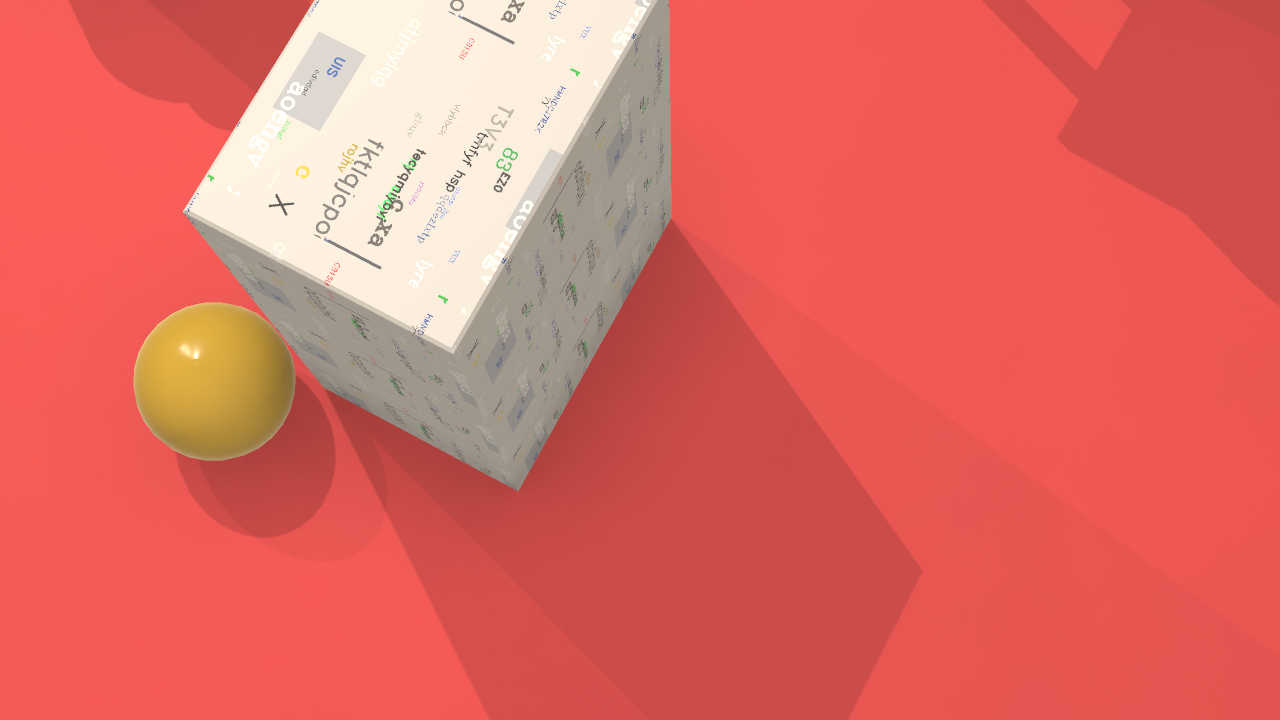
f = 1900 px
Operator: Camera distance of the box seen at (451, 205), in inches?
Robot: Estimated at 15.0 inches.
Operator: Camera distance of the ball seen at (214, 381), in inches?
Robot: Estimated at 19.3 inches.
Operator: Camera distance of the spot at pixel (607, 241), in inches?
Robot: Estimated at 18.4 inches.
